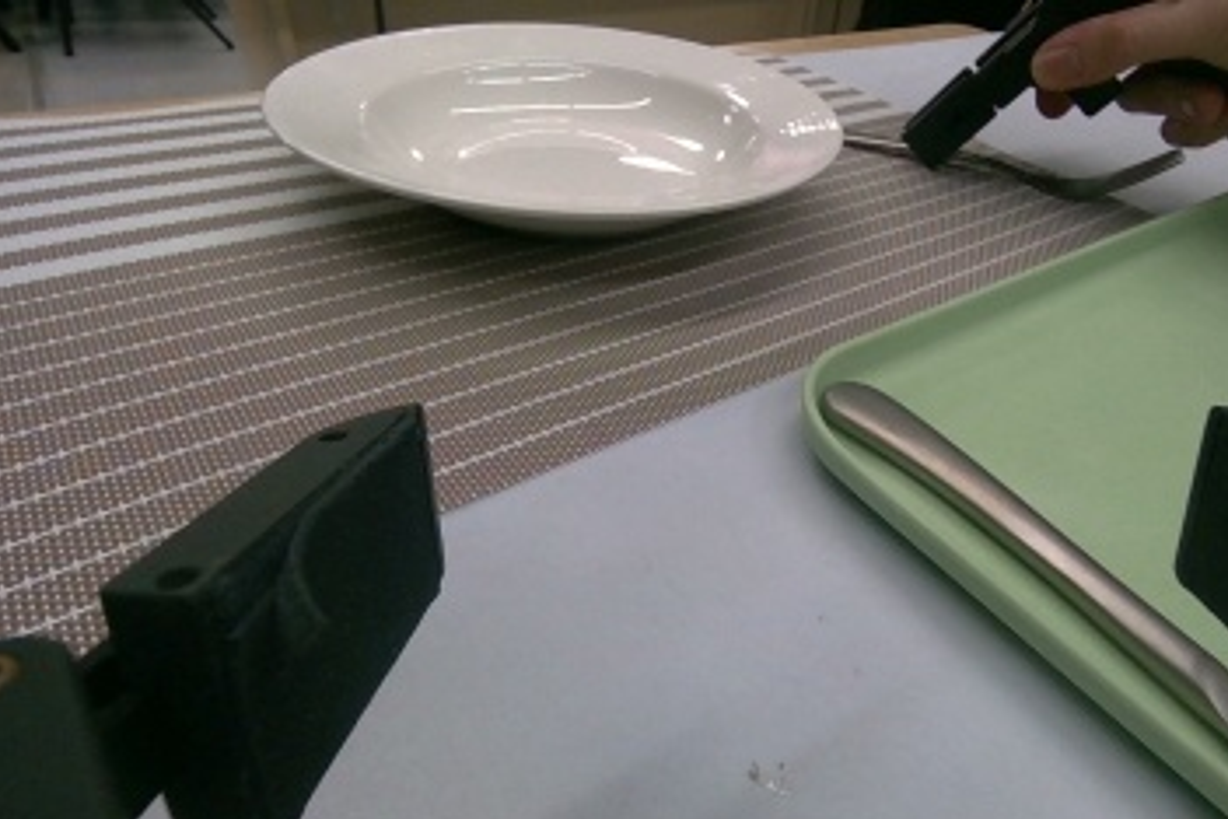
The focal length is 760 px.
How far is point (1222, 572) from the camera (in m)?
0.095
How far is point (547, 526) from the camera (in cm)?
17.4
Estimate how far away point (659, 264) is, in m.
0.269
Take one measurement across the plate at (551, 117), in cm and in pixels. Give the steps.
Real size ≈ 19.9 cm
Edge pixels: (271, 129), (841, 129)
Apparent size = 841 − 271 = 570 px
